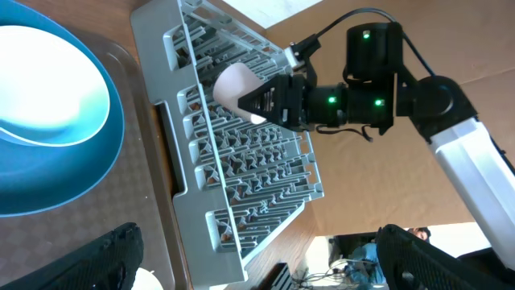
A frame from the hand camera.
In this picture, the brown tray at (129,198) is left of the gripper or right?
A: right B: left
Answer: B
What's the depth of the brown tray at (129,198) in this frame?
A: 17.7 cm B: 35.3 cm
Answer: B
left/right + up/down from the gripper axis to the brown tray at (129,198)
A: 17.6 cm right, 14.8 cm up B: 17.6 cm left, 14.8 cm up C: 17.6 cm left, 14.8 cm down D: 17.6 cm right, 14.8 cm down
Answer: C
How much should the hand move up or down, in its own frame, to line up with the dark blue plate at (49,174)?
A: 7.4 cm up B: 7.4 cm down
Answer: B
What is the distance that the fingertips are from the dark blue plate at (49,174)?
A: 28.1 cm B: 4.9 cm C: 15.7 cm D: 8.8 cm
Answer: A
